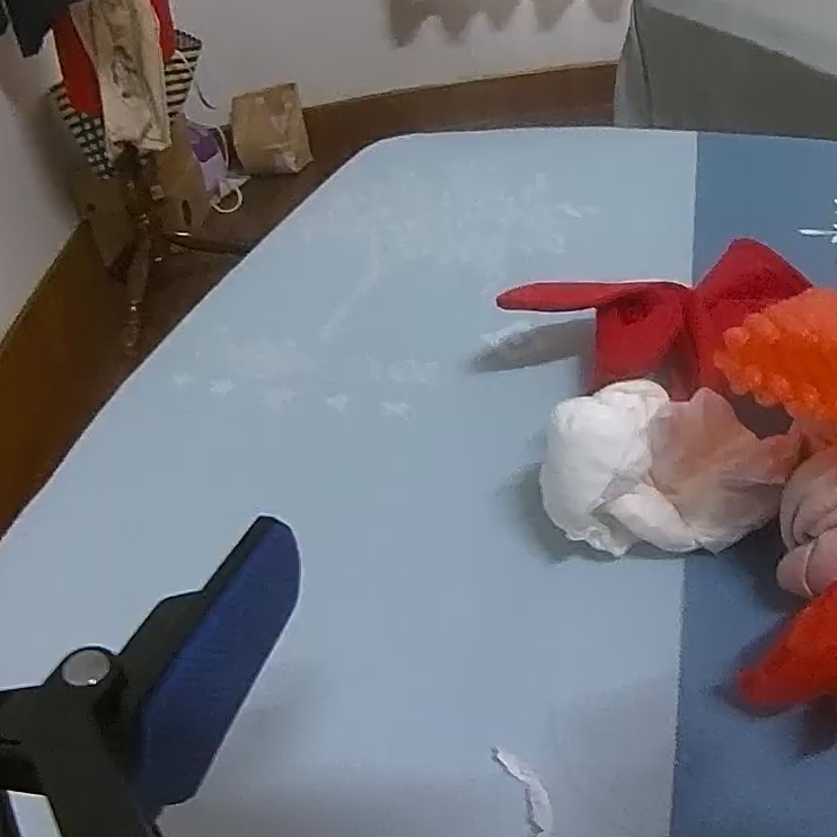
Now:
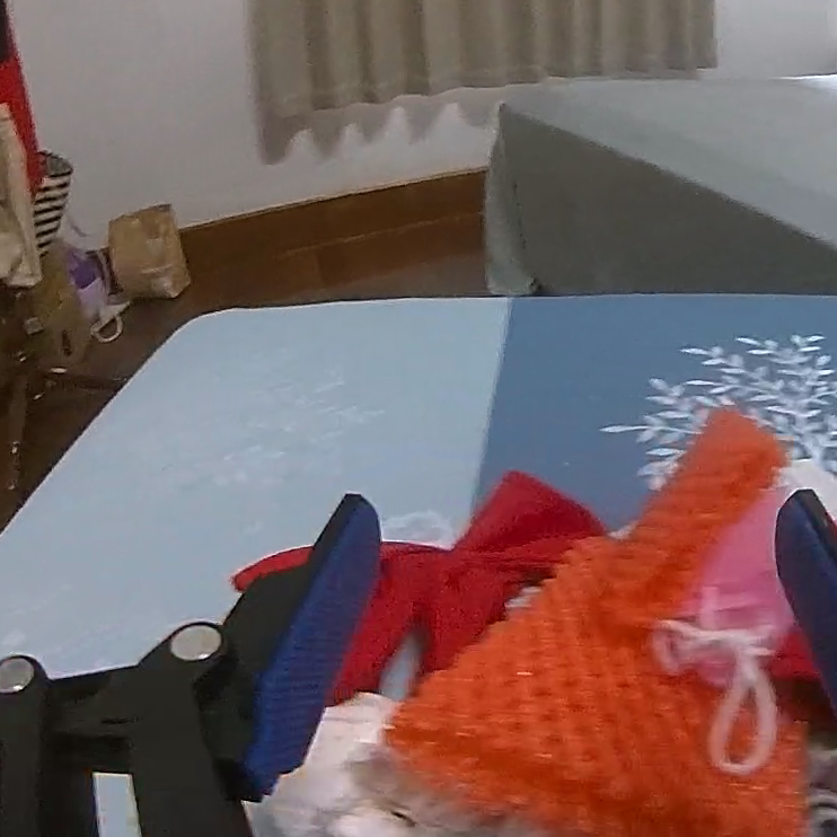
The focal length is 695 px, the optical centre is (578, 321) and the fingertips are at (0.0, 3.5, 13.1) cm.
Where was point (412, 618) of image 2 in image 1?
[676, 332]
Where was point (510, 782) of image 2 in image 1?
[830, 394]
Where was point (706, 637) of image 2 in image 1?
out of view
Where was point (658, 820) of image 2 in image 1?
out of view
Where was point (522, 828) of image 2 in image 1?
[817, 472]
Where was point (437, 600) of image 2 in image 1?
[695, 319]
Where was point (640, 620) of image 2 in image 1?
out of view
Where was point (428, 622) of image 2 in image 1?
[688, 336]
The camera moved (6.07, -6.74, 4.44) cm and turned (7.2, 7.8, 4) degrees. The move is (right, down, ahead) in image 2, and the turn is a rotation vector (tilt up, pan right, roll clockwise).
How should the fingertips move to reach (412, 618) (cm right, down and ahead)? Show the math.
In image 1: (676, 332)
Lens distortion: too large to triangulate
Depth by eye ≈ 22.4 cm
Right of the camera ≈ -5.9 cm
Down from the camera ≈ 10.5 cm
From the fingertips = (right, down, depth) - fingertips = (-5.9, 10.5, 22.4) - (0.0, 3.5, 13.1) = (-5.9, 7.0, 9.3) cm
Would closing now pinch that exact spot? no
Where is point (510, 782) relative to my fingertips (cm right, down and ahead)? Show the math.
In image 1: (830, 394)
Lens distortion: too large to triangulate
Depth by eye ≈ 12.8 cm
Right of the camera ≈ -1.5 cm
Down from the camera ≈ 10.2 cm
From the fingertips = (right, down, depth) - fingertips = (-1.5, 10.2, 12.8) - (0.0, 3.5, 13.1) = (-1.5, 6.7, -0.3) cm
Would closing now pinch that exact spot? no
